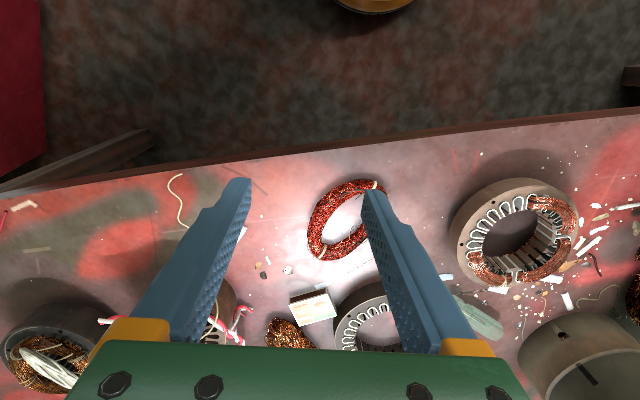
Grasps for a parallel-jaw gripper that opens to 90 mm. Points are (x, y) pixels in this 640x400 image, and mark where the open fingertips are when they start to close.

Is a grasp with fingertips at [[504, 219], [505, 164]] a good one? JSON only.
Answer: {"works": true}

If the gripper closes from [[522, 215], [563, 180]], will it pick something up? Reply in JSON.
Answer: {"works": true}

